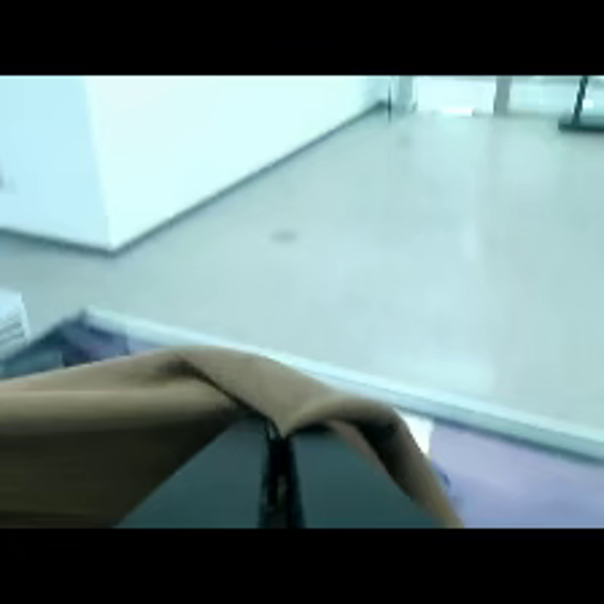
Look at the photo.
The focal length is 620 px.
(1) The point at 327,459 from the point at 233,486, distance?
1: 2.5 cm 2: 4.7 cm 3: 8.8 cm 4: 1.3 cm
Solution: 1
(2) For my depth test, please say which of the point at 314,454 and the point at 233,486 is the farther object.
1: the point at 314,454 2: the point at 233,486
Solution: 1
(3) Tell me if the point at 235,446 is beyond 9.2 cm from the camera.
1: No 2: Yes
Solution: 2
(4) Checking: how far is the point at 327,459 from my camera right now?
1: 20.0 cm 2: 12.6 cm
Solution: 2
